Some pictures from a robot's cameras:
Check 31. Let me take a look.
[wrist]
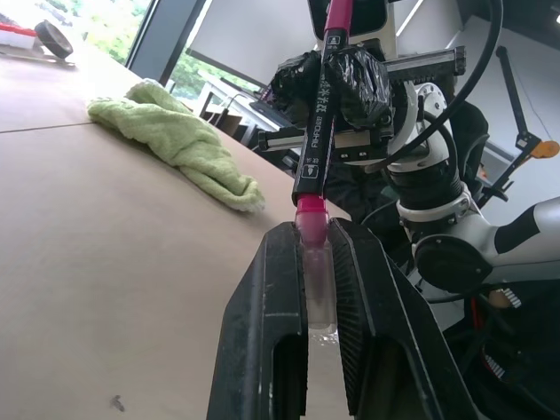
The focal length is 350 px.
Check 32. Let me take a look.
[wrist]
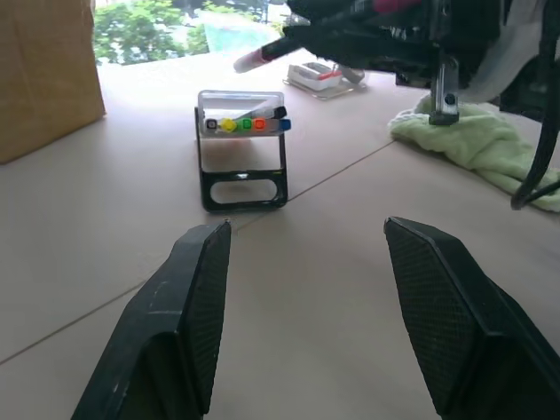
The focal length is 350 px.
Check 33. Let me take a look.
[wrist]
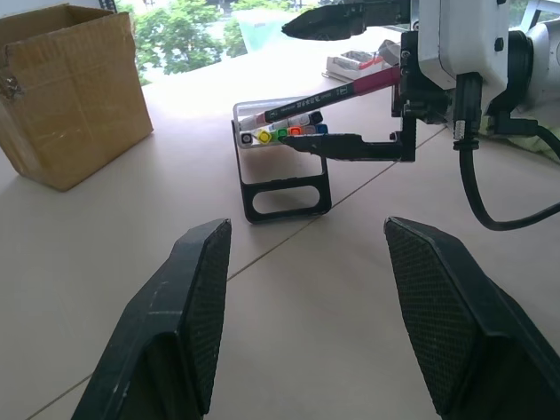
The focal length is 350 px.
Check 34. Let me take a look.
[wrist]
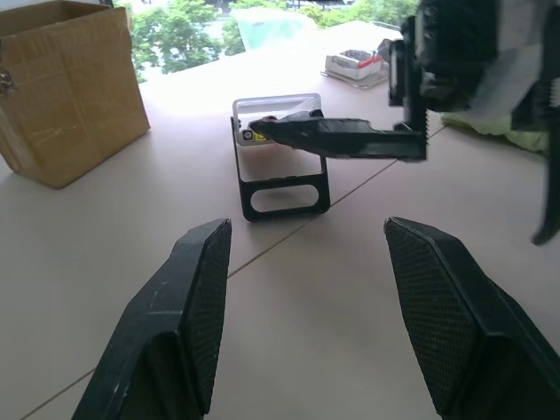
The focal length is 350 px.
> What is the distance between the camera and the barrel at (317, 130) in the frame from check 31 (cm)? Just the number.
11.2
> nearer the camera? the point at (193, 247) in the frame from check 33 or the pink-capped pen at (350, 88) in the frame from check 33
point at (193, 247) in the frame from check 33
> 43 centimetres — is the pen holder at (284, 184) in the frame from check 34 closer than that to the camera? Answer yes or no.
Yes.
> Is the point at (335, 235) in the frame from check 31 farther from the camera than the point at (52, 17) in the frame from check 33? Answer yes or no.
No.
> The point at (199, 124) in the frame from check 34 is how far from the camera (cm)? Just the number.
45.6
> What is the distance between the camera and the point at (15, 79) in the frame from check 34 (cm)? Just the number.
29.3
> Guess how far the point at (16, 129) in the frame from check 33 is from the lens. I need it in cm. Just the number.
31.8
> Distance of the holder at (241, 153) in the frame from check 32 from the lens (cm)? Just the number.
39.6
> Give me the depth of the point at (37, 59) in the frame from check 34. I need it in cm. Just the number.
30.2
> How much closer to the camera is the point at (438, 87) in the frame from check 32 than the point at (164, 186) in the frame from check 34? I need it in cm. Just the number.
18.5
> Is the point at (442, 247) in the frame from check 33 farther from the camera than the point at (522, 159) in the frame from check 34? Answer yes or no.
No.
